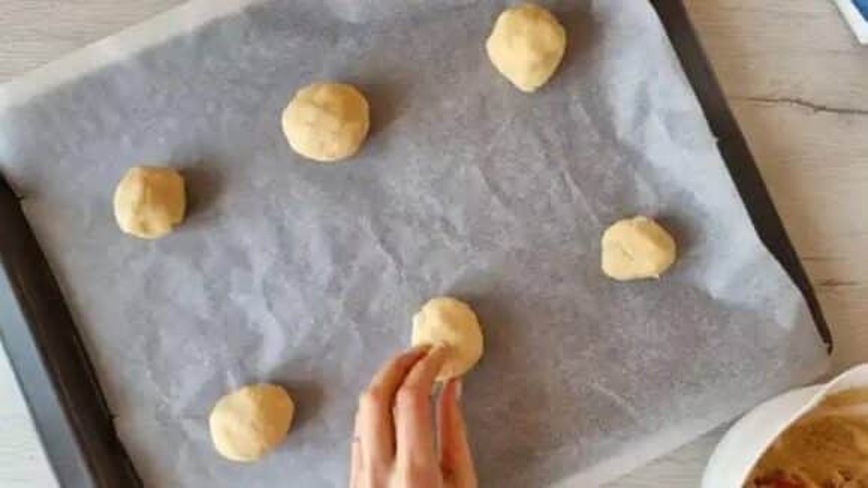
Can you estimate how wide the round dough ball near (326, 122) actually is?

Around 45 mm

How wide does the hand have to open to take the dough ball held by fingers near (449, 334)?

Around 35 mm

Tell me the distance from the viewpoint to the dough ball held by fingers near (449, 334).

Around 1073 mm

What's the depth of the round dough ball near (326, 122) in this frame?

Around 1079 mm

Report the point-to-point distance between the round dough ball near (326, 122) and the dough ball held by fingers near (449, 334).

Around 125 mm

